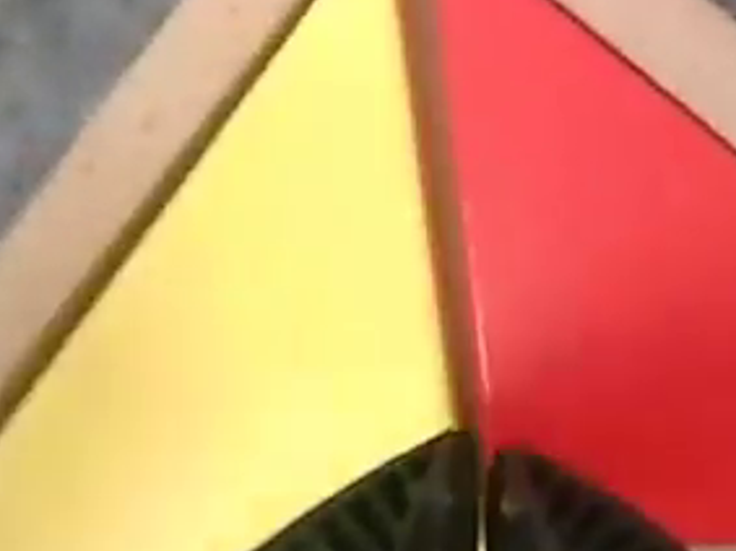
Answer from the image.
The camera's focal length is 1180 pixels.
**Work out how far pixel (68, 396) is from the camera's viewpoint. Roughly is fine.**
0.14 metres

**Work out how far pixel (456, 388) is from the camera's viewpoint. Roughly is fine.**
0.13 metres

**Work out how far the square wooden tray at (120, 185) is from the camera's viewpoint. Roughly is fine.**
0.14 metres

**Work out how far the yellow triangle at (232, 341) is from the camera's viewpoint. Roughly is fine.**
0.14 metres

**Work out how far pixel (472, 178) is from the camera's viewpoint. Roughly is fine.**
0.13 metres

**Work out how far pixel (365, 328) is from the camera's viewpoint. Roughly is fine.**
0.14 metres

